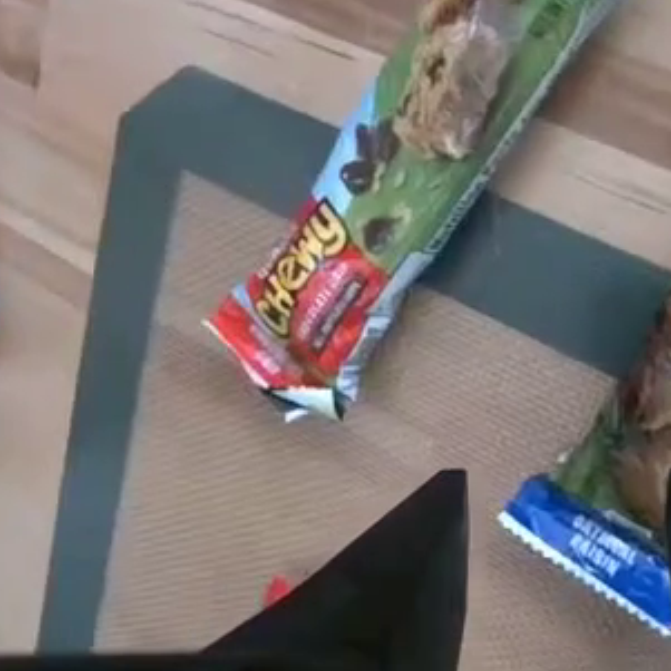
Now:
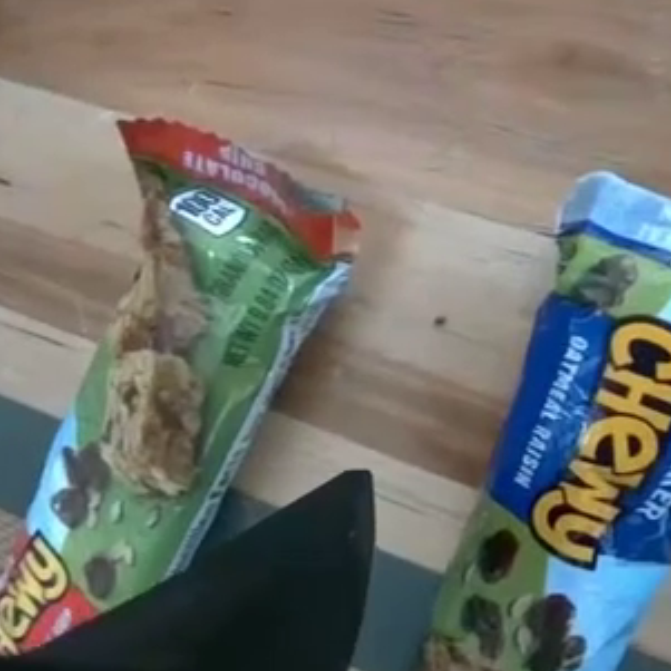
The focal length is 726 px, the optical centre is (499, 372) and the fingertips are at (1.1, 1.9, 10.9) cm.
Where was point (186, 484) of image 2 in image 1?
[472, 148]
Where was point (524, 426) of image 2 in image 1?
out of view
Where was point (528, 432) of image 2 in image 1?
out of view
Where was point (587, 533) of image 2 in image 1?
out of view
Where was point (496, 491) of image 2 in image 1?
out of view
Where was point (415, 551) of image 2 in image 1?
[649, 248]
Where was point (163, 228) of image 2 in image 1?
out of view
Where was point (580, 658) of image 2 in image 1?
out of view
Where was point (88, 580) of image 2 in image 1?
[365, 239]
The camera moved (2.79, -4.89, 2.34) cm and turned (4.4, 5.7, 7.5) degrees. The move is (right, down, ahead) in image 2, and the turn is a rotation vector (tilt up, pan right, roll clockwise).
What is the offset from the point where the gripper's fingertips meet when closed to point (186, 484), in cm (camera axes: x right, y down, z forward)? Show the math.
In image 1: (472, 148)
Lens distortion: small
Corrected for the turn = (472, 148) rotated by (-4.4, -5.7, -7.5) degrees = (375, 216)
Disparity in y = 216 − 484 = -268 px
Pixels from centre = 216 − 372 = -156 px
Depth = (focal length × move down − pixels from centre × move ahead) / disparity = (726 × (-4.89) − (-156) × 2.34) / (-268) = (-3550.14 − (-365.04)) / (-268) = -3185.1 / (-268) = 11.9 cm
Right of the camera = (x − centre x) × depth / focal length = (186 − 499) × 11.9 / 726 = -5.1 cm
Down from the camera = (y − centre y) × depth / focal length = (484 − 372) × 11.9 / 726 = 1.8 cm
From the fingertips = (right, down, depth) − fingertips = (-5.1, 1.8, 11.9) − (1.1, 1.9, 10.9) = (-6.2, -0.1, 1.0) cm
Between the fingers? no
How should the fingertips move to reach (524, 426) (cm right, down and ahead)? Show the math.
In image 1: out of view, so can't triangulate
Depth ≈ 9.7 cm
Right of the camera = (x − centre x) × depth / focal length = (524 − 499) × 9.7 / 726 = 0.3 cm
Down from the camera = (y − centre y) × depth / focal length = (426 − 372) × 9.7 / 726 = 0.7 cm
From the fingertips = (right, down, depth) − fingertips = (0.3, 0.7, 9.7) − (1.1, 1.9, 10.9) = (-0.8, -1.2, -1.2) cm
Between the fingers? maybe
